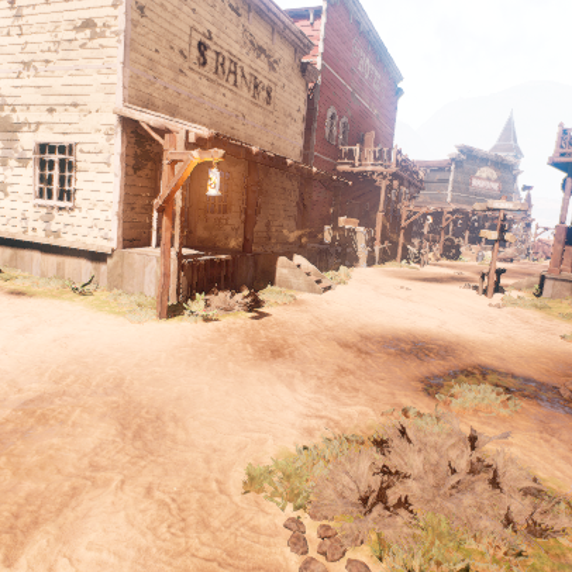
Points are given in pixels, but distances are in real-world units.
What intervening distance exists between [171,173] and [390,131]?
2839 centimetres

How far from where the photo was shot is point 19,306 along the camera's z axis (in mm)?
8699

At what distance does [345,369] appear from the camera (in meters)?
6.65

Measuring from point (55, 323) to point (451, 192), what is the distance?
34116 millimetres

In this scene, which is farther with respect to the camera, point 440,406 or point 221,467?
point 440,406

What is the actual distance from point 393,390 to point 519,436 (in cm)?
159

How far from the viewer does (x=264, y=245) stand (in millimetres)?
15530

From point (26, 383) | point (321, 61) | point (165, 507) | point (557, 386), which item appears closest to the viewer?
point (165, 507)

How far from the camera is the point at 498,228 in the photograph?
47.4 ft

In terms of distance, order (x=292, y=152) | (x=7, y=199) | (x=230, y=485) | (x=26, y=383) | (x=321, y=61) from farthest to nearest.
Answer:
(x=321, y=61) > (x=292, y=152) > (x=7, y=199) > (x=26, y=383) > (x=230, y=485)

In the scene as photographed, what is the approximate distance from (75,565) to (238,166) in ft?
43.1

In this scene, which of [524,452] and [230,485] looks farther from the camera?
[524,452]

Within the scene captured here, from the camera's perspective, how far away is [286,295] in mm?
11639

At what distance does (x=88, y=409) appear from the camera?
479cm

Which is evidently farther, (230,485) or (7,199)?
(7,199)

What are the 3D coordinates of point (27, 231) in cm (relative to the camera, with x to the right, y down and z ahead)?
(-651, -140, 1168)

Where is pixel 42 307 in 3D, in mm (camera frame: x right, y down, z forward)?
(-4581, 395, 8783)

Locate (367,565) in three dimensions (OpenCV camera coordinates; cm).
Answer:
(50, 170, 278)

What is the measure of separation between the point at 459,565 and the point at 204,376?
12.5 feet

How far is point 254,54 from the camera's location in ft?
47.5

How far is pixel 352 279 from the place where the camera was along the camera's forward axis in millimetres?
16356

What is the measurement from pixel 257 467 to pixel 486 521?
1888 mm

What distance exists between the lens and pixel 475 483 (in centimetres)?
341
